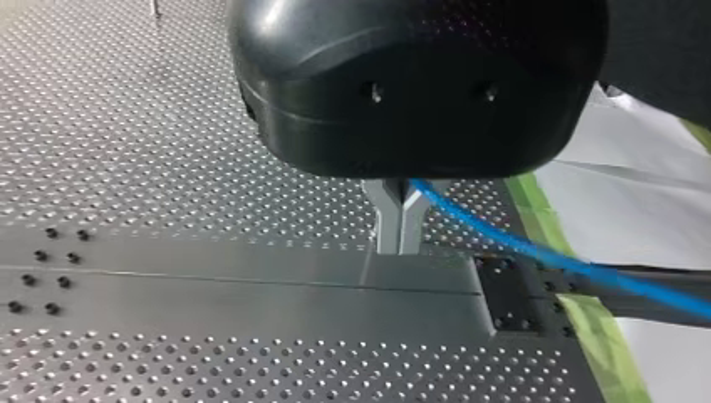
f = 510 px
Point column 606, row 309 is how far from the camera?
roughly 56.4 cm
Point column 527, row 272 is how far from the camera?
roughly 59.0 cm
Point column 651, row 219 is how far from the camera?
roughly 71.3 cm
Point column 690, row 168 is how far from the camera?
roughly 83.5 cm
